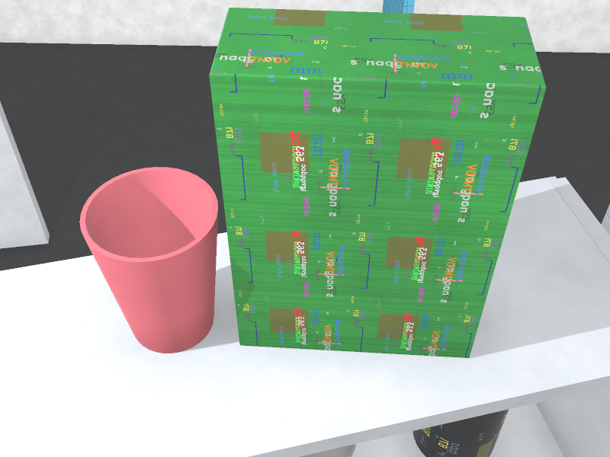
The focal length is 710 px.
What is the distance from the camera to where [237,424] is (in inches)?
16.93

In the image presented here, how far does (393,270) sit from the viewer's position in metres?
0.406

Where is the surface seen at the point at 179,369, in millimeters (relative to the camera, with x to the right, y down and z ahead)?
(-80, 91, 457)

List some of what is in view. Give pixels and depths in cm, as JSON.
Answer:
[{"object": "box", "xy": [369, 172], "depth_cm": 35.6}, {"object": "cup", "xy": [151, 228], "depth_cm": 46.4}]

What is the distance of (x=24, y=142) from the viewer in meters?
2.574

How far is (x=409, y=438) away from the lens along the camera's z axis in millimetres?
655

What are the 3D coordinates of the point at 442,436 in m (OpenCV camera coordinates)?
(0.115, 0.174, 0.597)

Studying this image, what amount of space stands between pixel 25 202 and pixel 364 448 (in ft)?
5.598

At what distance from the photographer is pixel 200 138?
2.591m

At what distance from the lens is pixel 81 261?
52.3 cm

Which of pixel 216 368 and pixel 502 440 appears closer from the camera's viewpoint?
pixel 216 368

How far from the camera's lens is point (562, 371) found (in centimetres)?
45.6

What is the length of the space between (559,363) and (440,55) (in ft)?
0.770

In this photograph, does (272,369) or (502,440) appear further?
(502,440)

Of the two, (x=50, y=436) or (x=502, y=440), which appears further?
(x=502, y=440)

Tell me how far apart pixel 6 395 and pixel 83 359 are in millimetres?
50

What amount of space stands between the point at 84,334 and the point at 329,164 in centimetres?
22.6

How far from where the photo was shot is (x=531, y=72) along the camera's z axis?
321mm
